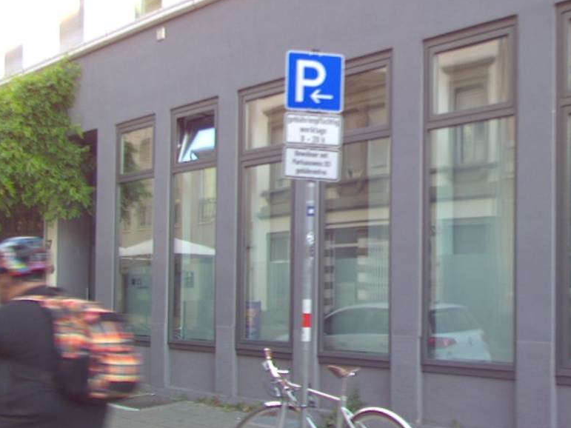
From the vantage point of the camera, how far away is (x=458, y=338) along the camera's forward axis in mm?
7221

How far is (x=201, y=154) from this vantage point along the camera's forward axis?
1097 cm

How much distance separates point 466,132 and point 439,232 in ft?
3.63

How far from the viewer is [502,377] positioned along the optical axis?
6.35m

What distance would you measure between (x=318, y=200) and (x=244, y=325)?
1.90 m

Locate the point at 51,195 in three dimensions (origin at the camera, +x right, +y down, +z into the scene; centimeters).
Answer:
(-363, -26, 1224)

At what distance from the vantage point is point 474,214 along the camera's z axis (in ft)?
24.5

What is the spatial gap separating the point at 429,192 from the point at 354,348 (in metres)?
4.59

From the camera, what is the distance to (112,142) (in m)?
11.6

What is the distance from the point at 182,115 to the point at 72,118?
3.05 m

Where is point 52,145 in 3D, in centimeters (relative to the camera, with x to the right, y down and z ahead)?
(-363, -102, 1238)

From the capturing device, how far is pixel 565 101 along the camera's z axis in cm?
606

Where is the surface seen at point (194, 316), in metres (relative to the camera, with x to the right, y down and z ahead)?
(-0.37, 0.42, 3.16)

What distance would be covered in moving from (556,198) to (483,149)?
60.0 inches

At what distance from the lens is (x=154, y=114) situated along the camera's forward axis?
10.8m

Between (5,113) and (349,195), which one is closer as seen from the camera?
(349,195)

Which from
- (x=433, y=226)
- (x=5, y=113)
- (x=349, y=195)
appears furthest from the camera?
(x=5, y=113)

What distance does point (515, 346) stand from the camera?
6.56 meters

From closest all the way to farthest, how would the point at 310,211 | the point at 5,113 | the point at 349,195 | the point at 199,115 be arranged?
the point at 349,195 → the point at 310,211 → the point at 199,115 → the point at 5,113

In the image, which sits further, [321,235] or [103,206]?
[103,206]

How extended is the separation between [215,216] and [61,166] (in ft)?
13.3

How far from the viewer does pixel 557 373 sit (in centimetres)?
593

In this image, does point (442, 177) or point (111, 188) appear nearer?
point (442, 177)
